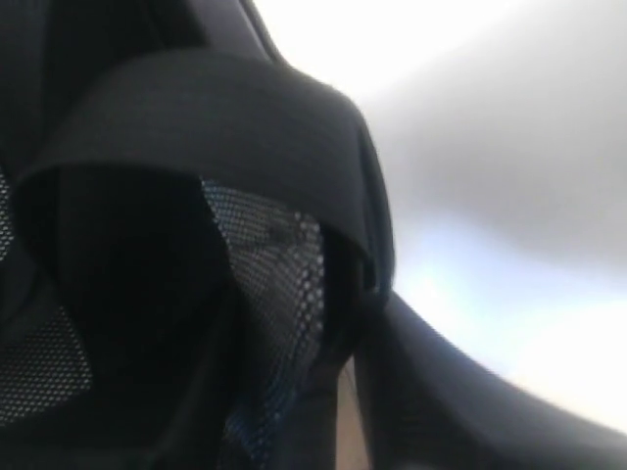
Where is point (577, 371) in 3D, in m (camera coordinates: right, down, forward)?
(0.133, 0.080, 0.244)

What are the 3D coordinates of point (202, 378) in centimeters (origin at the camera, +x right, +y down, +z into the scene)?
(-1.7, 2.6, 7.7)

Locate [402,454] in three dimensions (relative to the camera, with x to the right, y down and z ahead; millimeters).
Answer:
(16, 43, 87)

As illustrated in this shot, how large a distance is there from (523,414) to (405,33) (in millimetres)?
204

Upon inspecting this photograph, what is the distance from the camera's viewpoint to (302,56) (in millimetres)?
244

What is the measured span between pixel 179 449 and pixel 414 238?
0.192m

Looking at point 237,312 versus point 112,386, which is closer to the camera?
point 112,386

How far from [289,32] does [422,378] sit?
0.205 metres

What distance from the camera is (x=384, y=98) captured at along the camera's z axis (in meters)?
0.235

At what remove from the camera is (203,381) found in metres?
0.078

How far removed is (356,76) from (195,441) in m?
0.199

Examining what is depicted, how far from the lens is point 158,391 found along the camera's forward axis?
6.9 cm

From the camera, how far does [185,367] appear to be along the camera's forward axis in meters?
0.076

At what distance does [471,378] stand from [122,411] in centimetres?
5.1

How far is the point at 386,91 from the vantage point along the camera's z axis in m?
0.234

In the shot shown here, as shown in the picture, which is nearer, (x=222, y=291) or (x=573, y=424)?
(x=573, y=424)

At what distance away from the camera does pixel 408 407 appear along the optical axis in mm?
84

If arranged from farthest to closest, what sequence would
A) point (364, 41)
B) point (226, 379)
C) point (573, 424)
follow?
1. point (364, 41)
2. point (226, 379)
3. point (573, 424)

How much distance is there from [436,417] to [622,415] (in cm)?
24.7

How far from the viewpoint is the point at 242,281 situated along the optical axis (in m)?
0.117

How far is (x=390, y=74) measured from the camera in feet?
0.767

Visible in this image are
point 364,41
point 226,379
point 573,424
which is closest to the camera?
point 573,424

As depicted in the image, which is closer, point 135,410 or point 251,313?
point 135,410
